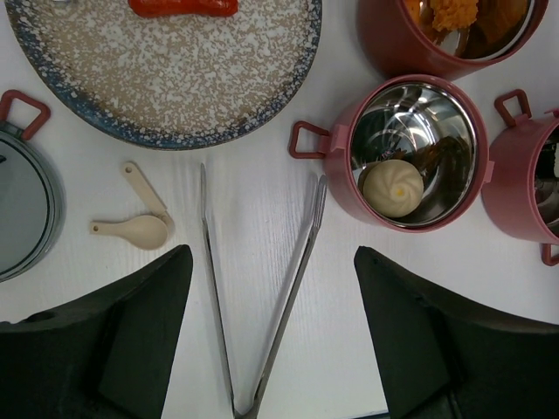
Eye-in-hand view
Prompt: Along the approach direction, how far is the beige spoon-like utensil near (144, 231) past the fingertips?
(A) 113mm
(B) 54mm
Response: (A)

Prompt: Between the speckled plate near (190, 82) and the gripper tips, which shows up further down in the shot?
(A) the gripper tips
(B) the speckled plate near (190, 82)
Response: (A)

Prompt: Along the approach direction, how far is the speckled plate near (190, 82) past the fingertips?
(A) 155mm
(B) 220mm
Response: (B)

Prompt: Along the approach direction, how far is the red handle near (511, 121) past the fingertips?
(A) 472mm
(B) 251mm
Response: (B)

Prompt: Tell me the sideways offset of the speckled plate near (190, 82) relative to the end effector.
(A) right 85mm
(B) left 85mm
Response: (B)

